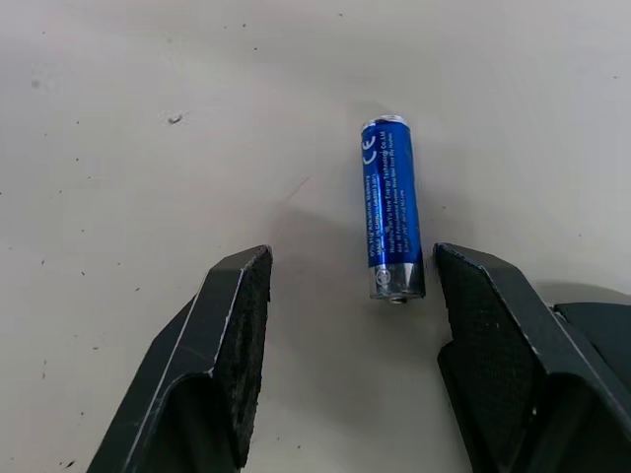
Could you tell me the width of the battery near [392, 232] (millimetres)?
13 mm
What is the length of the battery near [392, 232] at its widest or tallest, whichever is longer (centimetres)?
5.1 cm
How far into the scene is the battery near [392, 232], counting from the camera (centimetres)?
9.7 cm
